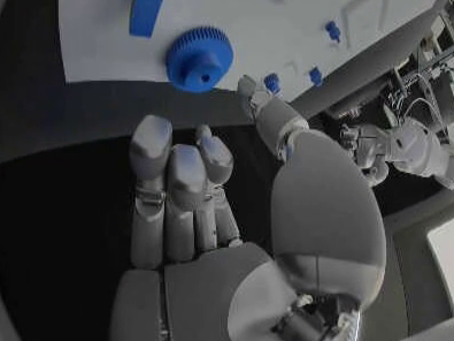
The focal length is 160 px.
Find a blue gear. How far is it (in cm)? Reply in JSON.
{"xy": [200, 57], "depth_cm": 11.2}
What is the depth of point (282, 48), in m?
0.167
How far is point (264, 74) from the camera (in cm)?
20.6
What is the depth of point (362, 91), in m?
1.067
